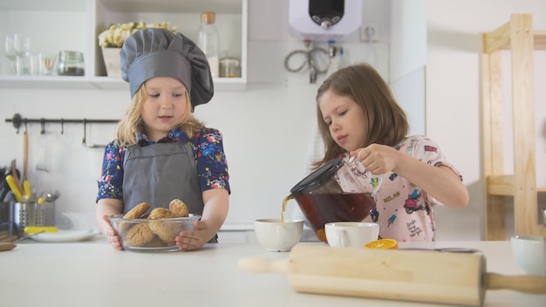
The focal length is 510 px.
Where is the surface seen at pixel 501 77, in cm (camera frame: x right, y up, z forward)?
(82, 27, 182)

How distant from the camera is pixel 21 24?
221 cm

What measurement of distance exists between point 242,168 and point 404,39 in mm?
883

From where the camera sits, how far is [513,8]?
5.94ft

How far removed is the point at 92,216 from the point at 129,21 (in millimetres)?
867

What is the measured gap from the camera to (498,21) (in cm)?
181

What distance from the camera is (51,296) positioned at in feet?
1.76

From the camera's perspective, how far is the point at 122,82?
2029 mm

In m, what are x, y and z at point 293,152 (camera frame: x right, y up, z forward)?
(0.09, 0.01, 2.29)

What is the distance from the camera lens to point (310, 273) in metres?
0.54

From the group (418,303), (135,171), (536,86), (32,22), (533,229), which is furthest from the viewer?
(32,22)

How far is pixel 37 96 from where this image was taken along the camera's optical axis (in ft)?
7.23

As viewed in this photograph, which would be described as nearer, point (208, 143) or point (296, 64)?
point (208, 143)

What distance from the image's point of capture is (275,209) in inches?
89.7

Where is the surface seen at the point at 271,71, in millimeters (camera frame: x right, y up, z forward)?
(-6, 364, 2275)

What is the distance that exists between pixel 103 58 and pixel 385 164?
4.89 feet

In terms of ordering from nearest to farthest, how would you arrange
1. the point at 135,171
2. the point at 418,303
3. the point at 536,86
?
the point at 418,303 < the point at 135,171 < the point at 536,86

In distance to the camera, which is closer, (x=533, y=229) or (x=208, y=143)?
(x=208, y=143)

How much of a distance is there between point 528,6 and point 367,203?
1.33m

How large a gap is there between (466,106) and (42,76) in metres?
1.62

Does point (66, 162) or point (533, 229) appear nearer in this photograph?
point (533, 229)

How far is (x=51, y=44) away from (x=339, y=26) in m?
1.24

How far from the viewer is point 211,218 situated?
3.45 ft
